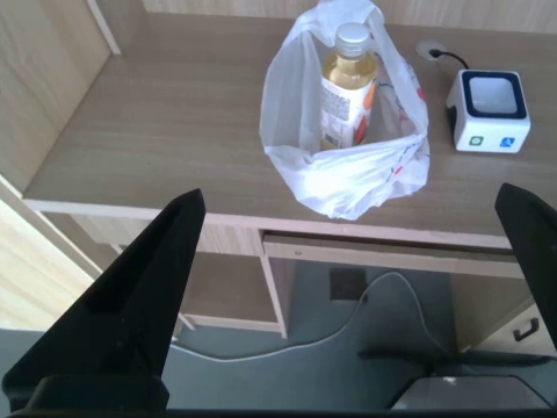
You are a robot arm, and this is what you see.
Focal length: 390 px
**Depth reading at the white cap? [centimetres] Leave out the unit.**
42.0

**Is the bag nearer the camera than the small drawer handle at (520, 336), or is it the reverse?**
bag

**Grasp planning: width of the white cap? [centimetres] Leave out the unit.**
3.5

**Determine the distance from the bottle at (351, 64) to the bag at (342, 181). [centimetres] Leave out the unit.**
13.2

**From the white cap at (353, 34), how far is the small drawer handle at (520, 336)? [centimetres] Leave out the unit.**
69.4

